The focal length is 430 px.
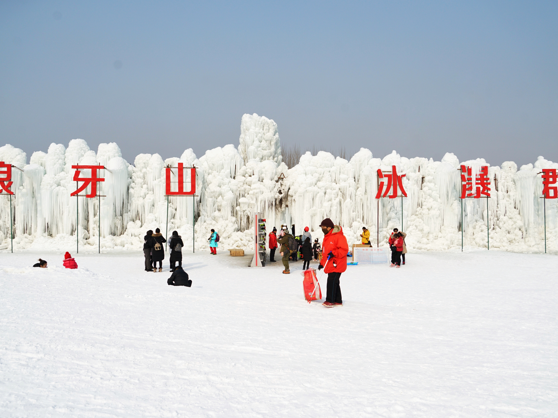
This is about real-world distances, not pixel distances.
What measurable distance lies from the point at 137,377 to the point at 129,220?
60.0ft

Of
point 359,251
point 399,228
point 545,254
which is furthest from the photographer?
point 399,228

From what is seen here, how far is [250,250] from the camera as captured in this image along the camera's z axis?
1961 cm

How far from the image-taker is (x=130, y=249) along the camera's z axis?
61.5 ft

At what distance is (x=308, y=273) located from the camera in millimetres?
6505

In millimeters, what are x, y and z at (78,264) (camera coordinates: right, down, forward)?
(-6194, 1708, 13238)

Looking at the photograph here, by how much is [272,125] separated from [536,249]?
14645 millimetres

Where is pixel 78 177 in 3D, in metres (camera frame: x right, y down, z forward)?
(-8.65, -1.37, 18.47)

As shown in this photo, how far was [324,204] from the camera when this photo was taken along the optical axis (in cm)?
2045

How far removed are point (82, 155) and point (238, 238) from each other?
8.58m

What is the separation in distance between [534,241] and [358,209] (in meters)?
8.86

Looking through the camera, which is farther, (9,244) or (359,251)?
(9,244)

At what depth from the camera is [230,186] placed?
20835 millimetres

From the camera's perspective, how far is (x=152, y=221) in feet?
65.4

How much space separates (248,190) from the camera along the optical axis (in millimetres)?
20985

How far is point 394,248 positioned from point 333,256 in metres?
7.31

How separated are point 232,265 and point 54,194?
1078 cm

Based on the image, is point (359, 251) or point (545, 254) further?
point (545, 254)

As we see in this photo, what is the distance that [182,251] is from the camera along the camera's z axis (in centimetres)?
1897

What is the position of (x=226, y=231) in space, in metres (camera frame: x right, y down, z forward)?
(-2.50, 1.07, 20.44)

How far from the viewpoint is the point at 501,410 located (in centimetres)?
282

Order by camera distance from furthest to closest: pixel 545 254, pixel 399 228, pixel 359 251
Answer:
pixel 399 228
pixel 545 254
pixel 359 251
